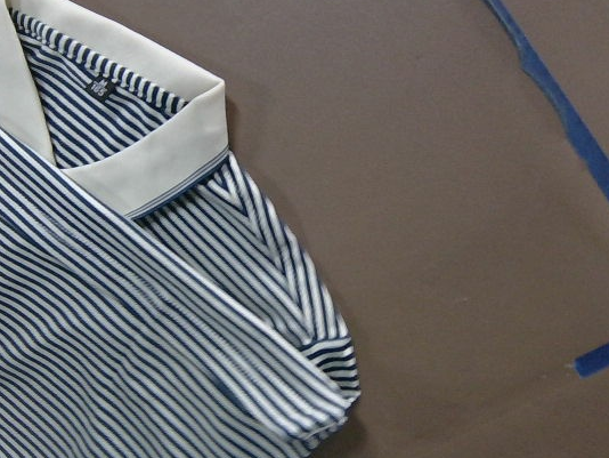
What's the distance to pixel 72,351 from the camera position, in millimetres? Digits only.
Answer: 317
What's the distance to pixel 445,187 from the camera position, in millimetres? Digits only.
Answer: 282
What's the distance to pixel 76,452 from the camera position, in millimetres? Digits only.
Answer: 318
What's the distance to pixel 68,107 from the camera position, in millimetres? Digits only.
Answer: 318
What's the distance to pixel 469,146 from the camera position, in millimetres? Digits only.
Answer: 279
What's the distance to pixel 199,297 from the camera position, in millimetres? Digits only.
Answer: 291
